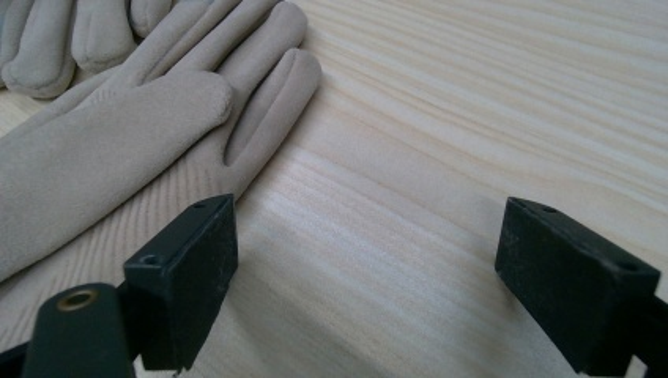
Depth comparison between the point at column 399, row 147 and the point at column 115, row 345: which is farther? Answer in JSON. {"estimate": "point at column 399, row 147"}
Which of the point at column 424, row 219 and the point at column 555, row 229 is at the greater distance from the camera? Answer in JSON. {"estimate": "point at column 424, row 219"}
Give me the range from the camera to the point at column 73, row 233. [meters] Answer in JSON. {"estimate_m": 0.087}
Can you tell how far the point at column 615, row 63 is from the camera? [meters] Answer in JSON. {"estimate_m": 0.146}
